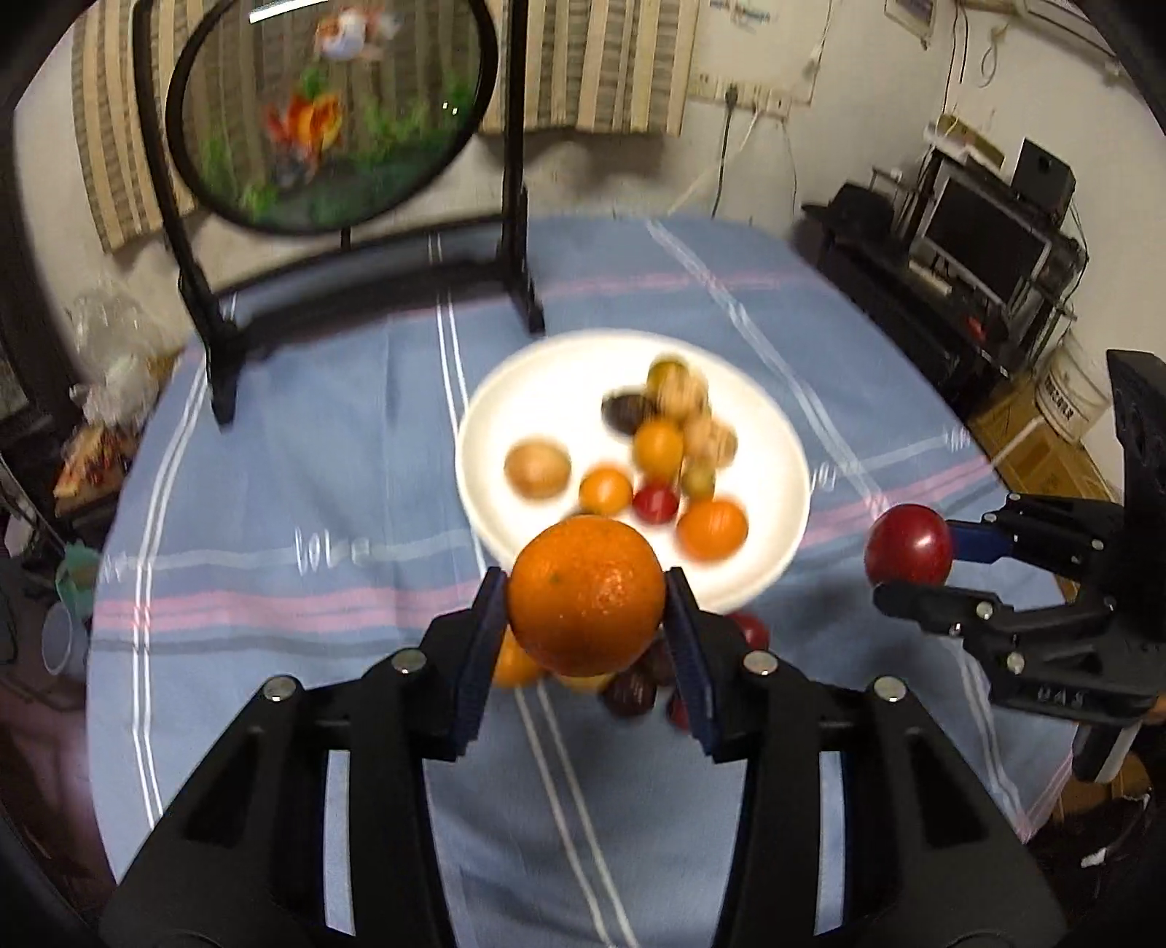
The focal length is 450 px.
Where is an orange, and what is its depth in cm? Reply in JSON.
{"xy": [584, 591], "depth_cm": 10.4}
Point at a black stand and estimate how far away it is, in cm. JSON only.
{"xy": [334, 294], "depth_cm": 38.2}
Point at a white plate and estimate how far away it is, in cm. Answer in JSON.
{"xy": [548, 389], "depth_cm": 36.2}
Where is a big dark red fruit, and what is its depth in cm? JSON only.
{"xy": [909, 545], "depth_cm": 13.9}
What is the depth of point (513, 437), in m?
0.33
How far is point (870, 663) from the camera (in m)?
0.24
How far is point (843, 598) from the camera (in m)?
0.27
